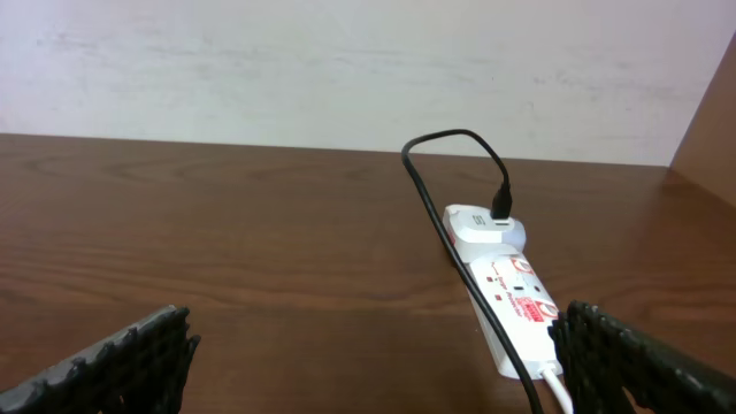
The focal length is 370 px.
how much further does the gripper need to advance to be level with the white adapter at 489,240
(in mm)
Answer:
That'd be 229 millimeters.
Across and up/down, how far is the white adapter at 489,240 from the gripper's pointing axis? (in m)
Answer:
Shift 0.114 meters to the right and 0.102 meters down.
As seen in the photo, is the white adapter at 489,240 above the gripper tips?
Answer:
Yes.
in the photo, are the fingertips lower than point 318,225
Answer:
Yes.
